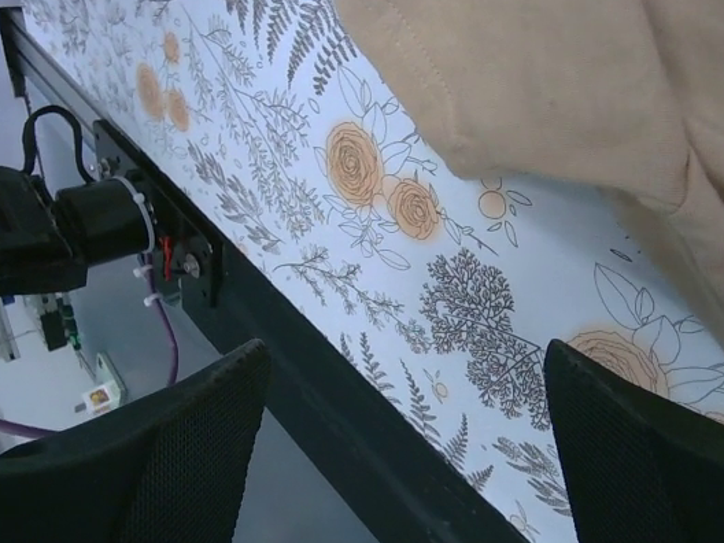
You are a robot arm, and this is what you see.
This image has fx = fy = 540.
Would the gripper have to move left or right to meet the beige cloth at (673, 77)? right
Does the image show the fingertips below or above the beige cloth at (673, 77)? below
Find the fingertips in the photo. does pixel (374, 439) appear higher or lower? lower
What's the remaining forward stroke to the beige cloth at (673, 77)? 5.7 cm
